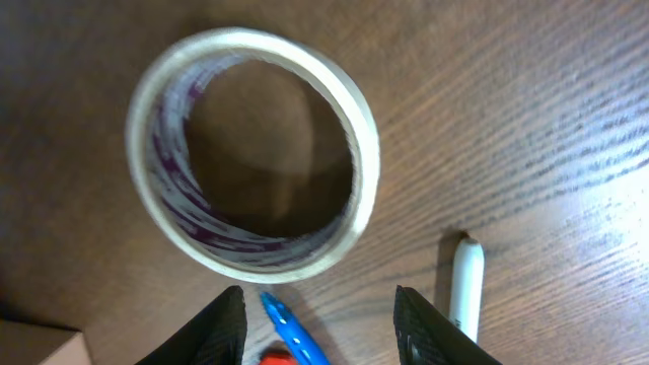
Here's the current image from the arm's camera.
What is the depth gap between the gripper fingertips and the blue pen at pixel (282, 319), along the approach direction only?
Along the gripper's pointing direction, the blue pen at pixel (282, 319) lies ahead of the fingertips by 0.044m.
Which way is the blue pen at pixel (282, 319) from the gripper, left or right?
To bring the tool in line with the blue pen at pixel (282, 319), nudge it left.
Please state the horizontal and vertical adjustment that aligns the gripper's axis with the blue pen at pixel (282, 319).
The in-plane displacement from the gripper axis to the blue pen at pixel (282, 319) amounts to 0.019m to the left and 0.055m down.
